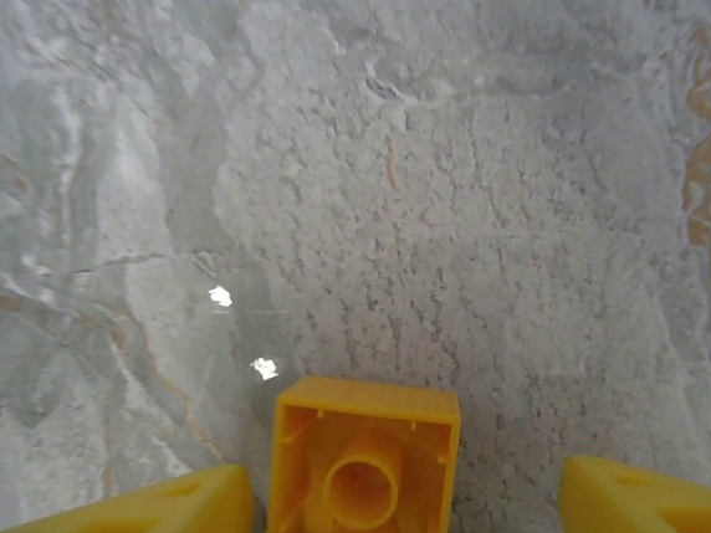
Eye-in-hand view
- Work out how far left or right the upside-down orange-yellow lego at pixel <362, 498> is from the claw. (in cm)
= left: 0.8
- Checking: how far is the upside-down orange-yellow lego at pixel <362, 498> from my camera right now? (in cm)
= 8.7
